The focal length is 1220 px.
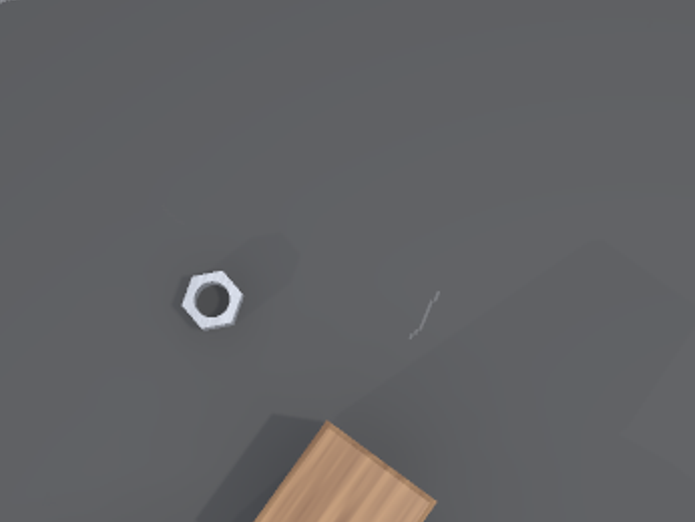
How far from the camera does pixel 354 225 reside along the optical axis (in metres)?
0.31

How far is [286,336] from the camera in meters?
0.30

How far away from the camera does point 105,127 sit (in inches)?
12.14

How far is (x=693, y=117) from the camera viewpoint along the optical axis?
1.022 feet

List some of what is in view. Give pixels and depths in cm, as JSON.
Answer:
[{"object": "block", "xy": [342, 518], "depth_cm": 26.6}, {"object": "nut", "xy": [199, 286], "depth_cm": 29.6}]

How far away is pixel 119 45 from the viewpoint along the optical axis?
0.31 meters

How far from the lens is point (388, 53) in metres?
0.31

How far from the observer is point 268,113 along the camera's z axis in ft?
1.02
